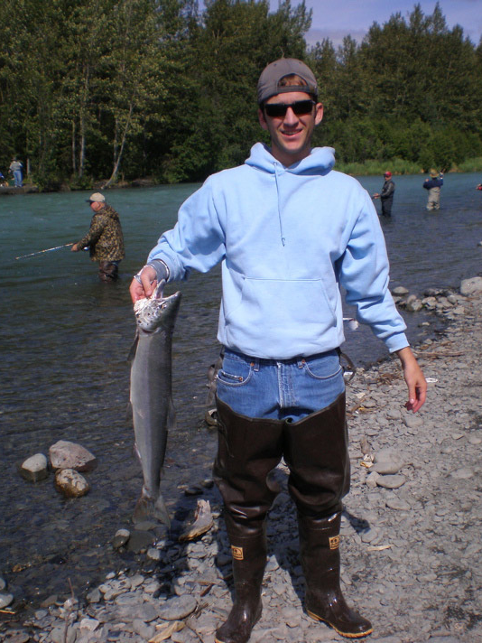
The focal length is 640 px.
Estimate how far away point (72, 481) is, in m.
5.457
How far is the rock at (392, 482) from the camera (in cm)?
474.6
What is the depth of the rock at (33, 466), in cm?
573.8
